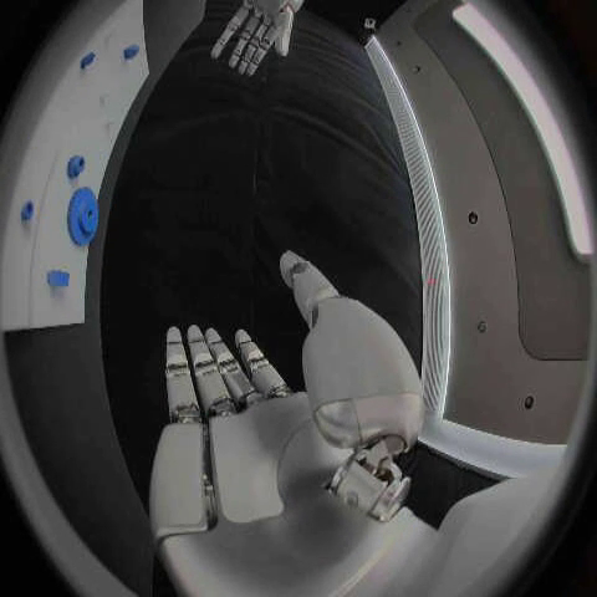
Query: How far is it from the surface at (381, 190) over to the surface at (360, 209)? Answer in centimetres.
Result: ~25.9 centimetres.
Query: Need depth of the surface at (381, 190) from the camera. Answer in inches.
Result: ~32.5 inches.
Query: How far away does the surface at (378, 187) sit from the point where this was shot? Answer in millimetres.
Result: ~821 millimetres.
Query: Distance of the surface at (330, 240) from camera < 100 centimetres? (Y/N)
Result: Y.
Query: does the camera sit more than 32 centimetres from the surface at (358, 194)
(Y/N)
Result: Y.
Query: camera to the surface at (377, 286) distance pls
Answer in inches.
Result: ~29.0 inches.
